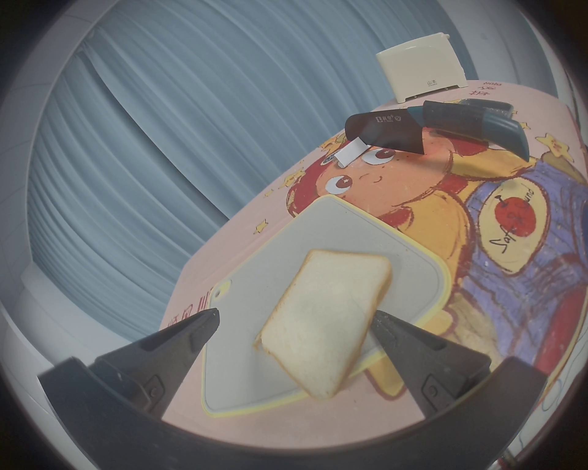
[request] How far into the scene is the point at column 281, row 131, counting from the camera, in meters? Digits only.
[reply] 0.810
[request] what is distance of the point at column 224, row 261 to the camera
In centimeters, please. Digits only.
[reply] 30.4
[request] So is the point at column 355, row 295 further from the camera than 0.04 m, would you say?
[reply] Yep
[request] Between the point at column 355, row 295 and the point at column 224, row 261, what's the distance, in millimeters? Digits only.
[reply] 274
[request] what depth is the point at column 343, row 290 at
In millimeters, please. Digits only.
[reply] 106
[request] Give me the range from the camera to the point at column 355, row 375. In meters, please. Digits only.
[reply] 0.072
